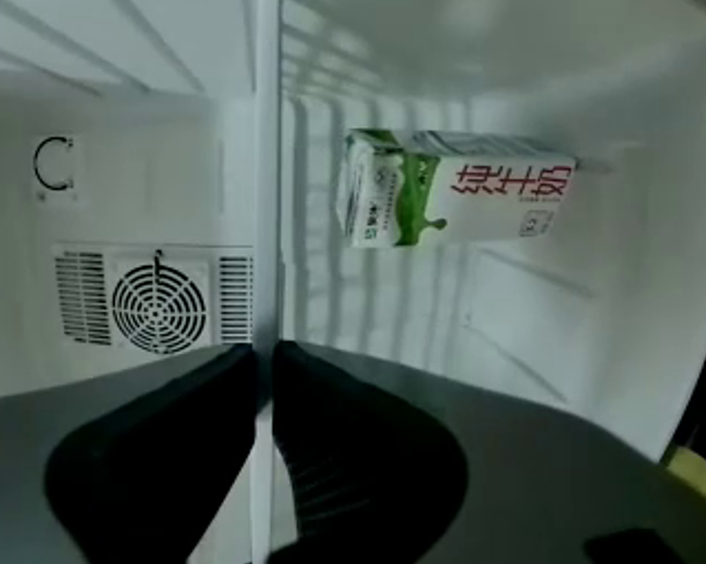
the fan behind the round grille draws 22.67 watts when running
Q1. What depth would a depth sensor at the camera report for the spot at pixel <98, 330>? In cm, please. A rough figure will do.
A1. 25 cm

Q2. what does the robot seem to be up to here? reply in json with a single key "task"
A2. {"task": "reaching into a fridge-like compartment, possibly to move a carton"}

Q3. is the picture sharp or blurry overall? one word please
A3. blurry

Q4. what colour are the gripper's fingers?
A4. the gripper's fingers are black.

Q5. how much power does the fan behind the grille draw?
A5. 22.67 watts

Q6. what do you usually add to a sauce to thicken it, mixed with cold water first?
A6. cornstarch

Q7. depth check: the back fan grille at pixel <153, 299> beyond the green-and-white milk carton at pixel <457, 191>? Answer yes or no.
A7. Yes

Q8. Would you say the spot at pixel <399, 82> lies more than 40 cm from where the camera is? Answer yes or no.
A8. No

